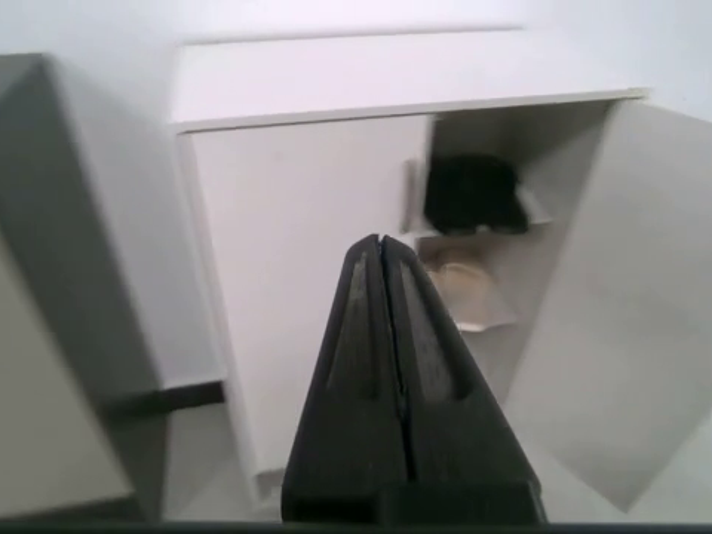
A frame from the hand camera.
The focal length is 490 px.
Tell me if the surface at (42, 33) is beyond 26 cm from the camera. Return JSON.
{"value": true}
Can you tell how far the surface at (80, 209) is from the camera? Give it in centimetres. Roughly is fine. Return JSON.
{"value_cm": 59}
What's the range from the camera to the surface at (643, 287)? Give it in centimetres. Roughly is fine. Return JSON.
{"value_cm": 52}
Does the camera see the surface at (166, 448) at a greater distance than the surface at (637, 361)? Return JSON.
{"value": true}
